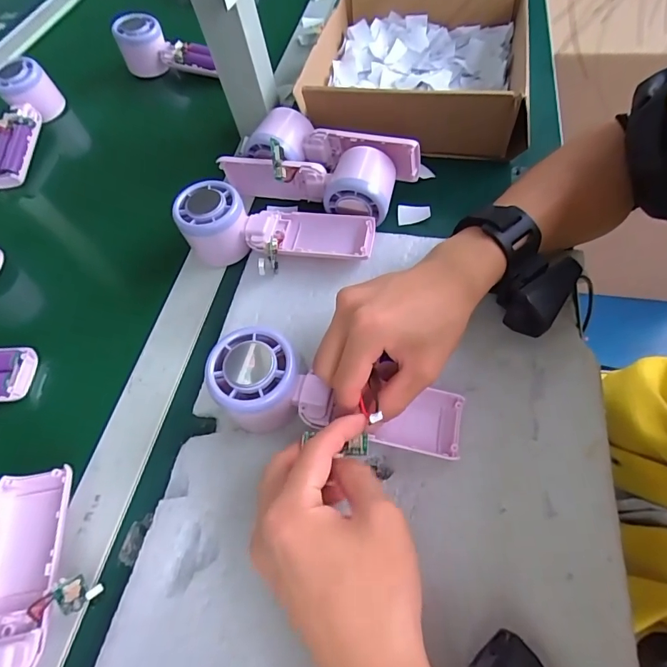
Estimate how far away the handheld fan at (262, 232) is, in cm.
37.3
